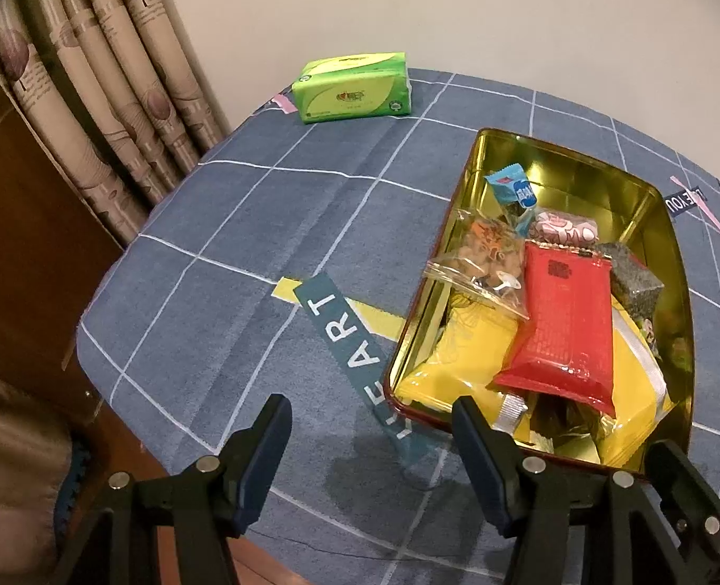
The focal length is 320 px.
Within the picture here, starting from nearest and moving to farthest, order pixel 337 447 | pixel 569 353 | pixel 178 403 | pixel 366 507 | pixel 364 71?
pixel 569 353 < pixel 366 507 < pixel 337 447 < pixel 178 403 < pixel 364 71

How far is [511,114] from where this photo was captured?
325 mm

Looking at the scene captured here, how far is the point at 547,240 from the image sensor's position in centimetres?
19.5

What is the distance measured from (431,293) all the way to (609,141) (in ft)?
1.193

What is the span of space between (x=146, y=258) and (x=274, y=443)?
289 millimetres

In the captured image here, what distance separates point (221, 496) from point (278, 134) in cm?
39.3

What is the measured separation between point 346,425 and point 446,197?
0.195m

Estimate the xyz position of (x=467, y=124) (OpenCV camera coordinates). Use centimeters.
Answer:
(11.9, -19.3, 31.7)

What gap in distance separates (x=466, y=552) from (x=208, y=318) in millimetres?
234

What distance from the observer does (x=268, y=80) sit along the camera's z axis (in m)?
0.570

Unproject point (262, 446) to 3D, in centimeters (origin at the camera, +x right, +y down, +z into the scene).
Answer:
(-2.8, 4.2, 8.0)

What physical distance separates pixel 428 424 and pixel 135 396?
0.731 ft

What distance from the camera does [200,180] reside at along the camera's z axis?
338mm

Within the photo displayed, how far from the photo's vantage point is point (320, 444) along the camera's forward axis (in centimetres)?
17.0

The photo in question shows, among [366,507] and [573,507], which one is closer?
[573,507]

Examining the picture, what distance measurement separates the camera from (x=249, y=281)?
240 millimetres

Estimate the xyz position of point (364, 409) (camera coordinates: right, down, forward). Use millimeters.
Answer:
(2, 67, 178)

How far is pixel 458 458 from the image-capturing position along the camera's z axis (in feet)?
0.510

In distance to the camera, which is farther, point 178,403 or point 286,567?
point 178,403

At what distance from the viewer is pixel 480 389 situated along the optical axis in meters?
0.135

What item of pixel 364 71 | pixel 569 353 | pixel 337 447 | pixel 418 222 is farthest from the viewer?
pixel 364 71

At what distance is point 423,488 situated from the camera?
149mm

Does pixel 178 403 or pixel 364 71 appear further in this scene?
pixel 364 71
